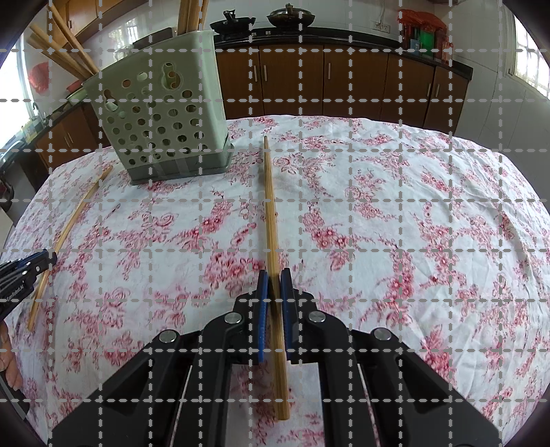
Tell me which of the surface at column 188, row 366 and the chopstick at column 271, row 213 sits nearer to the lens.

The surface at column 188, row 366

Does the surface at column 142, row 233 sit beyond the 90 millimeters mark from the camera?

Yes

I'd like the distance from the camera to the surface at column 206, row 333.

~65 millimeters

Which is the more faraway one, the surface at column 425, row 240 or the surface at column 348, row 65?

The surface at column 348, row 65

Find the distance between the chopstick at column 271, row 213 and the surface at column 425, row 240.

~124 millimeters

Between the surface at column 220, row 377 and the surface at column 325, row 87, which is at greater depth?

The surface at column 325, row 87

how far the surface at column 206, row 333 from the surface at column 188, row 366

~16 millimeters

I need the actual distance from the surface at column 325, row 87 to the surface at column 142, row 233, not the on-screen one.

~1272 millimeters

